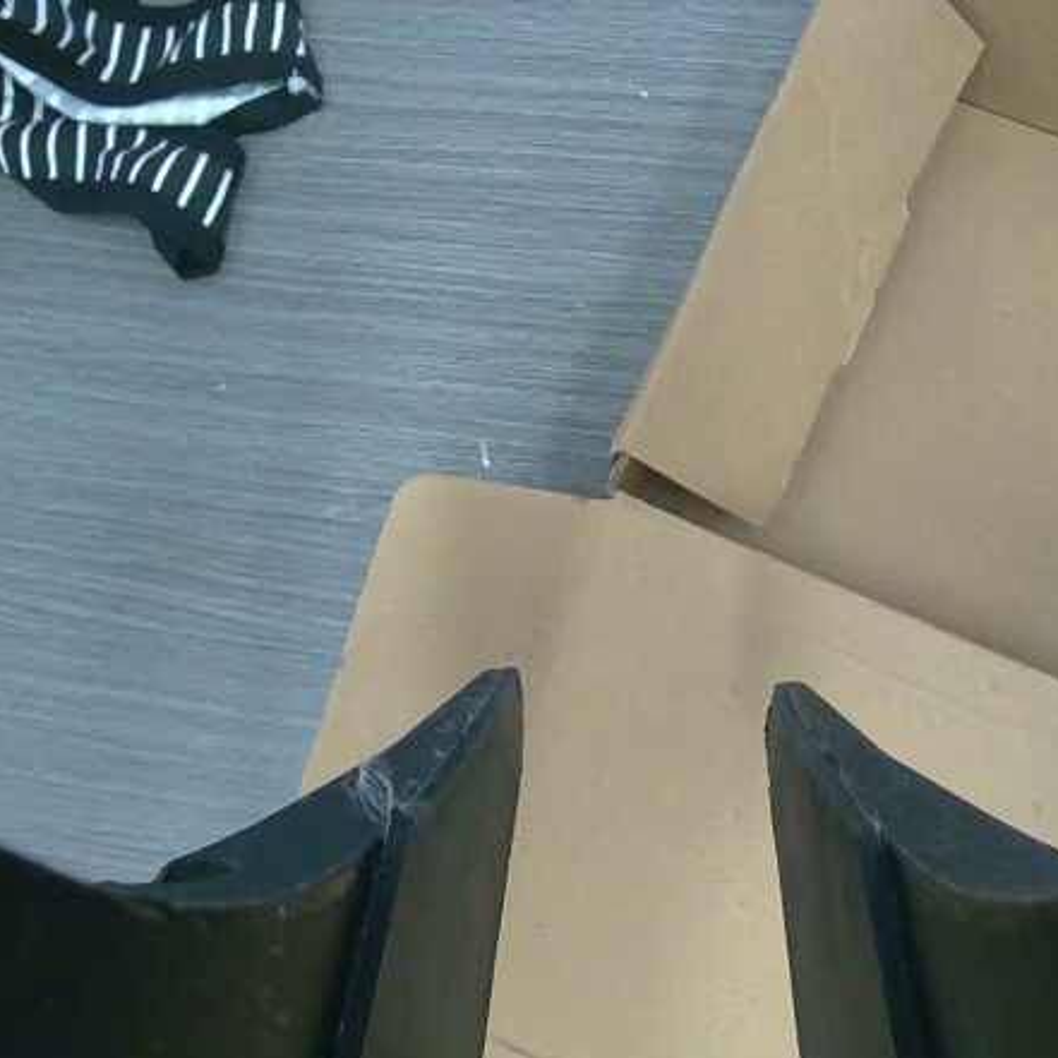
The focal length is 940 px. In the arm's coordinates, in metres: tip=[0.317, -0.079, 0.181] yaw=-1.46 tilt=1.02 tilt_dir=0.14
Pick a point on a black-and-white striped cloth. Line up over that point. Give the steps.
Black-and-white striped cloth: pixel (111, 106)
Where the gripper would land: (657, 698)
Error right in the picture ≈ -0.198 m
Error up in the picture ≈ 0.208 m
Picture right, in the arm's axes = (cos(yaw), sin(yaw)) = (cos(-1.46), sin(-1.46)) = (0.111, -0.994)
Picture up, in the arm's axes = (-sin(yaw), cos(yaw)) = (0.994, 0.111)
Move = error right × picture right + error up × picture up = -0.198 × (0.111, -0.994) + 0.208 × (0.994, 0.111) = (0.185, 0.220) m
Goal = tip + move = (0.317, -0.079) + (0.185, 0.220) = (0.502, 0.141) m
Length of the move = √(0.185² + 0.220²) = 0.287 m
Lined up already (within 0.02 m)? 0.287 ≥ 0.02, so no
